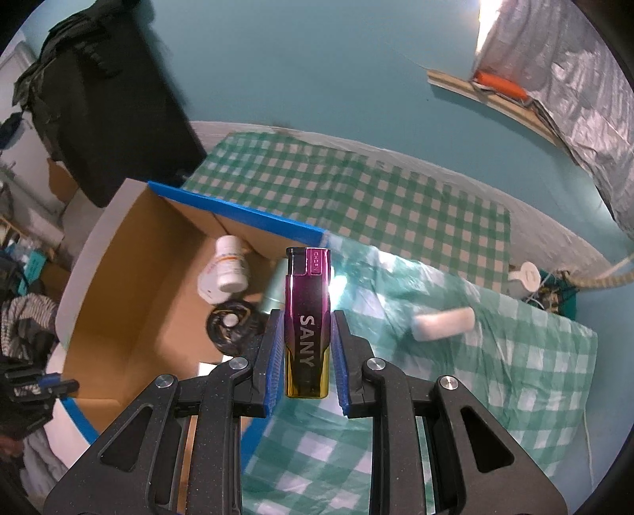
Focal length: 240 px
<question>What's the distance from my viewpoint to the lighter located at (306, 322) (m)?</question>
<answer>0.105 m.</answer>
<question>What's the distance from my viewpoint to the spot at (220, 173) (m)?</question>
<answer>0.850 m.</answer>
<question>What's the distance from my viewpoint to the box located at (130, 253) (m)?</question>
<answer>0.239 m.</answer>
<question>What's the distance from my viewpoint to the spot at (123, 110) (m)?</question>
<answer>0.625 m.</answer>
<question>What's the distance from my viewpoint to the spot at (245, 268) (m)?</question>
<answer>0.255 m.</answer>
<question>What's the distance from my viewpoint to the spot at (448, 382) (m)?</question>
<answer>0.061 m.</answer>
